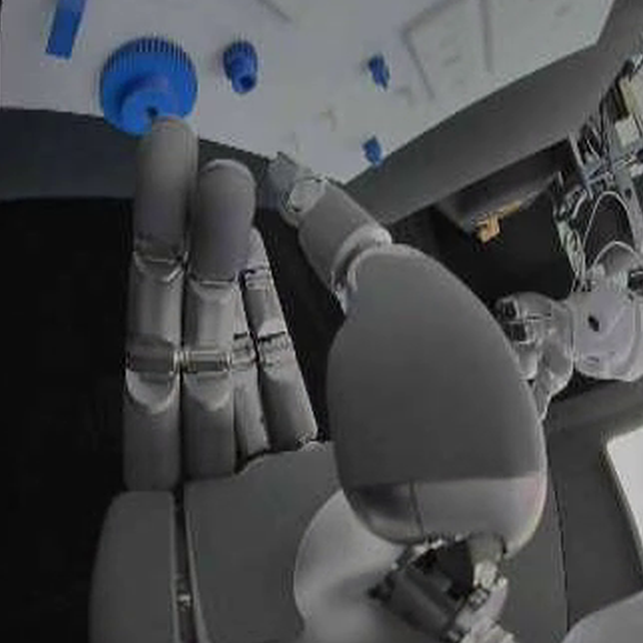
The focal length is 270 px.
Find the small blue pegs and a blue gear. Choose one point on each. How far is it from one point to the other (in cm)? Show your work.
Small blue pegs: at (240, 66), depth ~ 12.8 cm
Blue gear: at (144, 82), depth ~ 11.0 cm
Difference in the image plane ~ 5.1 cm
Depth difference = 12.8 - 11.0 = 1.8 cm
Total distance = sqrt(difference in the image plane**2 + depth difference**2) = sqrt(5.1**2 + 1.8**2) = 5.4 cm
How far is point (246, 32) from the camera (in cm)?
12.6
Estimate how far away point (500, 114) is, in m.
0.311
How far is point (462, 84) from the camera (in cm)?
22.0
